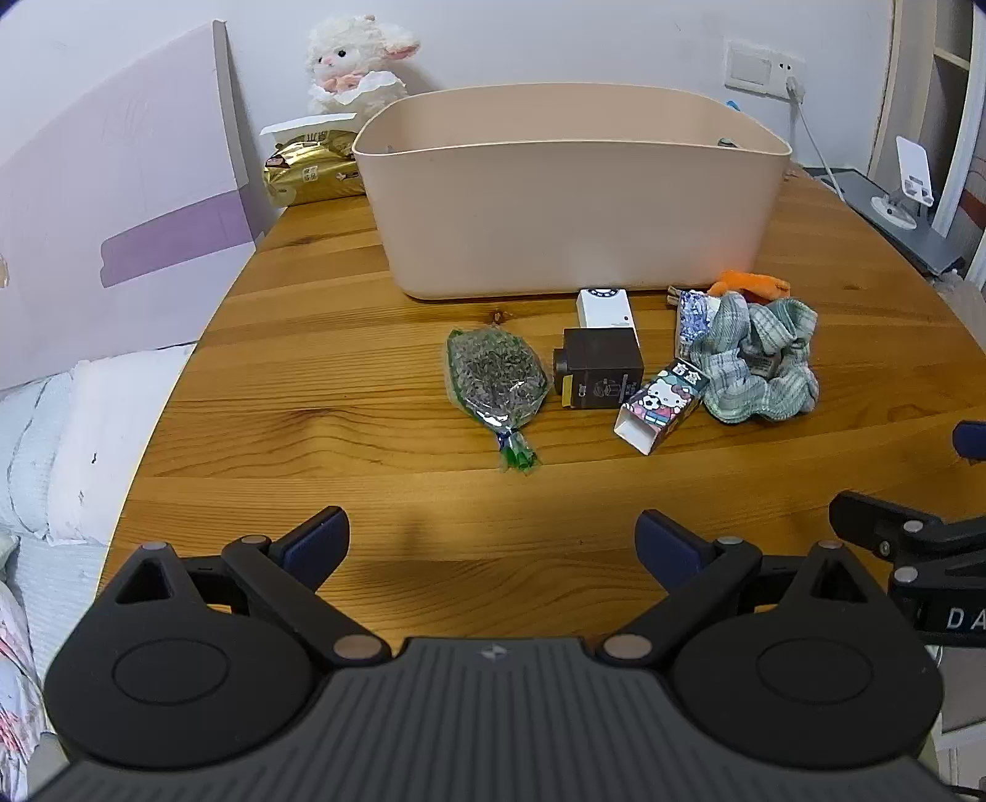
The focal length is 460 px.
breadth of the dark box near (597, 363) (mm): 46
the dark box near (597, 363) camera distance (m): 0.23
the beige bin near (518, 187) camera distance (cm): 24
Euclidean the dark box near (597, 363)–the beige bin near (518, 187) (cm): 11
